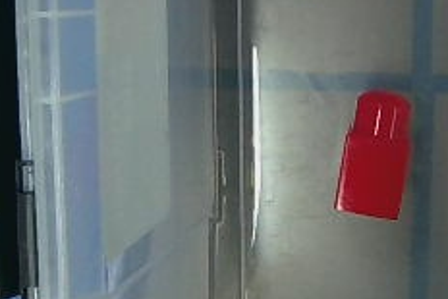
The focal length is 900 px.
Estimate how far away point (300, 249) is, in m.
0.456
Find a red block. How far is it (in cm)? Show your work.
Position in the image: (377, 141)
Edge pixels: (365, 215), (390, 92)
Size in the image = sqrt((390 - 365)^2 + (215 - 92)^2) = 126 px
Real size: about 5.9 cm
Depth = focal length * real size / size in the image = 900 * 5.9 / 126 = 42.1 cm
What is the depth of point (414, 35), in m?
0.443
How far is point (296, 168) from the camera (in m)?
0.452
